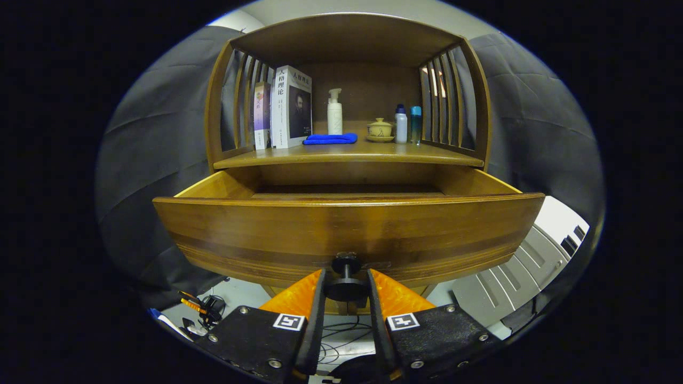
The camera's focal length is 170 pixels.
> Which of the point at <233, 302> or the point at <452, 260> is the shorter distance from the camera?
The point at <452, 260>.
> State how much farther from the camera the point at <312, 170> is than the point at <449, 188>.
7.7 cm.
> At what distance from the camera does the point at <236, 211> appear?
13.2 cm.
